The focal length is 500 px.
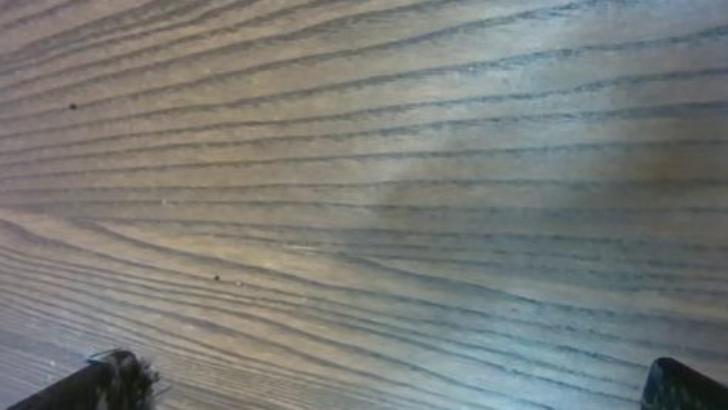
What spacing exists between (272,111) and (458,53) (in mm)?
70

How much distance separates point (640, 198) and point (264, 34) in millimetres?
130

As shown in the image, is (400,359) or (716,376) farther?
(400,359)

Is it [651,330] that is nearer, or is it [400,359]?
[651,330]

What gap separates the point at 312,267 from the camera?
188 mm

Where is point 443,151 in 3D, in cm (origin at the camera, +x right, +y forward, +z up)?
(2.5, 15.4, 1.7)

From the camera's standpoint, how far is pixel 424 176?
159 millimetres

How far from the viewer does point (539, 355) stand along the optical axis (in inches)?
6.14

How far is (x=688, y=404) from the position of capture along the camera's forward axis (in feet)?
0.252

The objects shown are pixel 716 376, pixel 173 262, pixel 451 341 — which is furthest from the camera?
pixel 173 262

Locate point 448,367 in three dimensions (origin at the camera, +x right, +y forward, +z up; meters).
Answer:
(0.029, 0.172, -0.056)

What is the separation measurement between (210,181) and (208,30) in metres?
0.056

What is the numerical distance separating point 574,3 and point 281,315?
15.0 cm

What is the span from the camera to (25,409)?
0.073 m

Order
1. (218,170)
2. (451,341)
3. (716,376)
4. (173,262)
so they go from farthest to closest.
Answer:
(173,262) → (218,170) → (451,341) → (716,376)

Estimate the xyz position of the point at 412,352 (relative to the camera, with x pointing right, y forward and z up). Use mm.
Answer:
(18, 178, -52)

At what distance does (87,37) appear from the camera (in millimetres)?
212

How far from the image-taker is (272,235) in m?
0.193

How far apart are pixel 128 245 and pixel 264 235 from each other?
0.252ft

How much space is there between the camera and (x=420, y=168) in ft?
0.523

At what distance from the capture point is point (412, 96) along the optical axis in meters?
0.155

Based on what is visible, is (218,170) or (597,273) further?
(218,170)

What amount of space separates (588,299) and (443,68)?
0.268 feet
